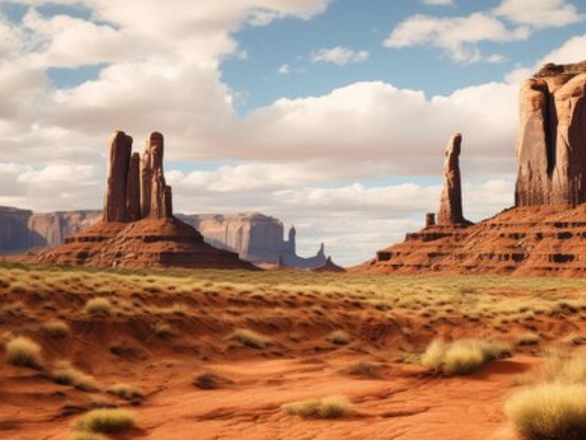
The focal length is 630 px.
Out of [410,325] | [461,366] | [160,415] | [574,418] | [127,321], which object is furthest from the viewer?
[410,325]

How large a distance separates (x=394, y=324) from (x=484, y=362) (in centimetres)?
846

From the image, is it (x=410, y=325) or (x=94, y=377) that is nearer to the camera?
(x=94, y=377)

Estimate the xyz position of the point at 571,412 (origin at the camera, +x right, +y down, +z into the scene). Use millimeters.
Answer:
(3475, 2403, 7554)

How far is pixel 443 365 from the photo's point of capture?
15.3m

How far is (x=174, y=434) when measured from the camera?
10.2 metres

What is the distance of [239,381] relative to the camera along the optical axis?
50.5 feet

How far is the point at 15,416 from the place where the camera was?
1179 centimetres

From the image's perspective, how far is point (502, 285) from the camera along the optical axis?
187 feet

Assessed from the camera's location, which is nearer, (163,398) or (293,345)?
(163,398)

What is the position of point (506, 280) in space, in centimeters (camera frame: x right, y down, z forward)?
(2272, 646, 6520)

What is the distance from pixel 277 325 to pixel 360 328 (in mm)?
3140

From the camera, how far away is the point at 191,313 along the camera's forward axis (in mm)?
22298

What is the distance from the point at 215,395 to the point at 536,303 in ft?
64.7

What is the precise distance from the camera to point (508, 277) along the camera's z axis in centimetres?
7207

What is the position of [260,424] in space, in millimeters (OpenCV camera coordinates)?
(-518, 3347, 10468)

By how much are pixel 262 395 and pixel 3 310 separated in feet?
32.4

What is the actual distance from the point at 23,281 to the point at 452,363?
16188 millimetres

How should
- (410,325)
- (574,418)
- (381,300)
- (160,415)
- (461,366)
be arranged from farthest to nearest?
(381,300)
(410,325)
(461,366)
(160,415)
(574,418)

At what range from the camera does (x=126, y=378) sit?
52.5 feet

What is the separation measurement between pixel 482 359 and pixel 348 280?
157ft

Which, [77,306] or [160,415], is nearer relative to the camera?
[160,415]

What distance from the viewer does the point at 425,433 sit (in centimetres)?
903
